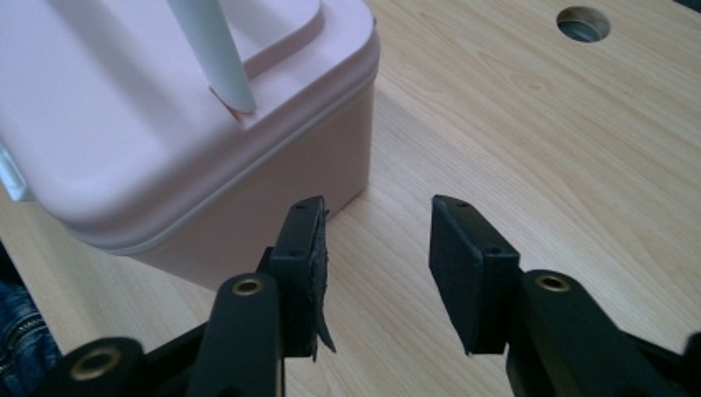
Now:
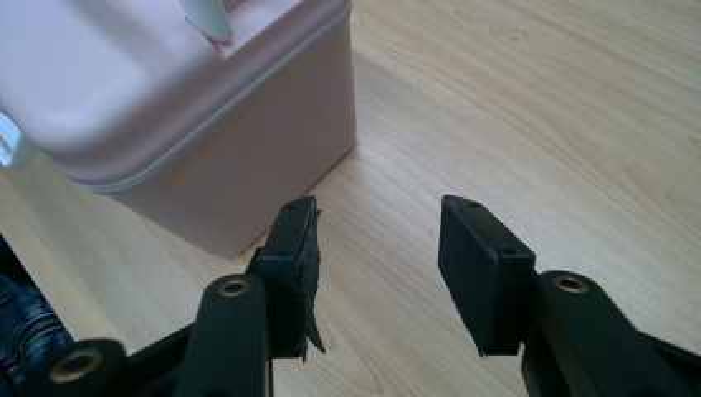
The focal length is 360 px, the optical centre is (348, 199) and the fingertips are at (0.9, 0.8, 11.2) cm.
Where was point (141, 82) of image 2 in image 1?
[160, 155]
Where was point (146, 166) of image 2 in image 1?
[163, 232]
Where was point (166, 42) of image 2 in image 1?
[187, 112]
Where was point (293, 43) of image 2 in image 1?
[315, 111]
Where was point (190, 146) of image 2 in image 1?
[205, 211]
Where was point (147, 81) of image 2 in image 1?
[166, 155]
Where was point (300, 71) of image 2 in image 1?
[319, 134]
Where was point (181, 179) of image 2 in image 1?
[196, 237]
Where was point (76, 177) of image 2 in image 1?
[94, 243]
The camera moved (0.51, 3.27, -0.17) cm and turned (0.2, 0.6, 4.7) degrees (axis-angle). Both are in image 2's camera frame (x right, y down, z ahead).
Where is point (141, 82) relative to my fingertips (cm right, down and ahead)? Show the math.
Match in image 1: (160, 155)
Lens distortion: small
Corrected for the turn = (160, 155) rotated by (-0.2, -0.6, -4.7) degrees = (152, 172)
Disparity in y = 172 - 82 = 90 px
Pixels from centre = 172 - 199 = -27 px
Depth = (focal length × move down - pixels from centre × move ahead) / disparity = (360 × 3.27 - (-27) × (-0.17)) / 90 = (1177.2 - 4.59) / 90 = 1172.61 / 90 = 13.0 cm
Right of the camera = (x - centre x) × depth / focal length = (141 - 348) × 13.0 / 360 = -7.5 cm
Down from the camera = (y - centre y) × depth / focal length = (82 - 199) × 13.0 / 360 = -4.2 cm
From the fingertips = (right, down, depth) - fingertips = (-7.5, -4.2, 13.0) - (0.9, 0.8, 11.2) = (-8.4, -5.0, 1.8) cm
Is that point where the fingertips would close? no
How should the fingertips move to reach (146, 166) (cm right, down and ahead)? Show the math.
Match in image 1: (163, 232)
Lens distortion: small
Corrected for the turn = (163, 232) rotated by (-0.2, -0.6, -4.7) degrees = (162, 249)
Disparity in y = 249 - 166 = 83 px
Pixels from centre = 249 - 199 = 50 px
Depth = (focal length × move down - pixels from centre × move ahead) / disparity = (360 × 3.27 - 50 × (-0.17)) / 83 = (1177.2 - (-8.5)) / 83 = 1185.7 / 83 = 14.3 cm
Right of the camera = (x - centre x) × depth / focal length = (146 - 348) × 14.3 / 360 = -8.0 cm
Down from the camera = (y - centre y) × depth / focal length = (166 - 199) × 14.3 / 360 = -1.3 cm
From the fingertips = (right, down, depth) - fingertips = (-8.0, -1.3, 14.3) - (0.9, 0.8, 11.2) = (-8.9, -2.1, 3.1) cm
Is that point where the fingertips would close? no
